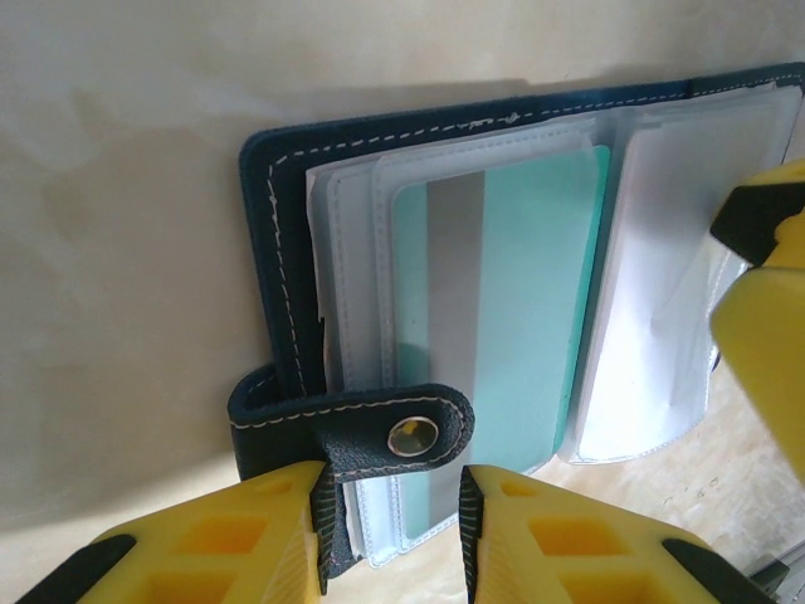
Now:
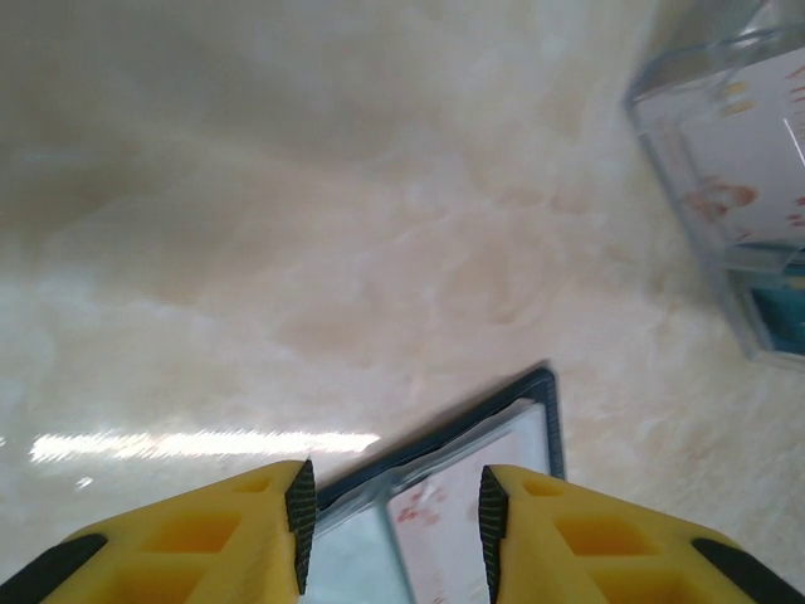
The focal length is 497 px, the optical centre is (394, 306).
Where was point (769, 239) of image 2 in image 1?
out of view
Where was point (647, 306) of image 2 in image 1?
out of view
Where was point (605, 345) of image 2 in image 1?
out of view
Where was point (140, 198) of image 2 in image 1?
out of view
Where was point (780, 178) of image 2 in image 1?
out of view
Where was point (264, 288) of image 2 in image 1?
out of view
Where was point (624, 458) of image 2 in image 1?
hidden
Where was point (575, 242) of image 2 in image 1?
out of view
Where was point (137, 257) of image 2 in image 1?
out of view
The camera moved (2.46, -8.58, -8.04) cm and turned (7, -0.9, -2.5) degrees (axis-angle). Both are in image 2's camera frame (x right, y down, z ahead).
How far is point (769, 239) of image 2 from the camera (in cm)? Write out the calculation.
In image 1: out of view, so can't triangulate
Depth by eye ≈ 20.1 cm
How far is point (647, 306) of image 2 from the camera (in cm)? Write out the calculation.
In image 1: out of view, so can't triangulate
Depth by eye ≈ 21.9 cm
